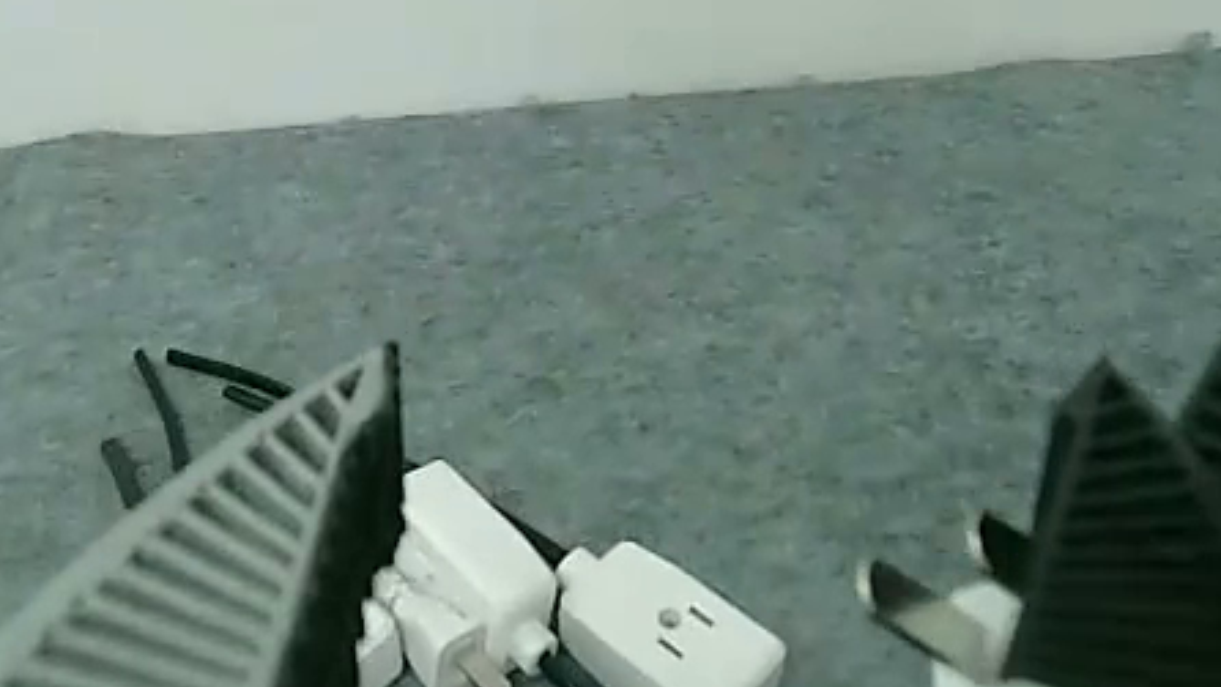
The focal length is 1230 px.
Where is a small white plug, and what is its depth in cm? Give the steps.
Position in the image: (442, 639)
Edge pixels: (409, 667), (483, 631)
Size in the image = √((483 − 409)² + (667 − 631)²) = 82 px
Actual size ≈ 1.8 cm
Depth = focal length × actual size ÷ size in the image = 1230 × 1.8 ÷ 82 = 27.0 cm
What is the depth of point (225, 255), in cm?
38.7
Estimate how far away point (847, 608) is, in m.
0.29
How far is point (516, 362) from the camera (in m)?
0.35
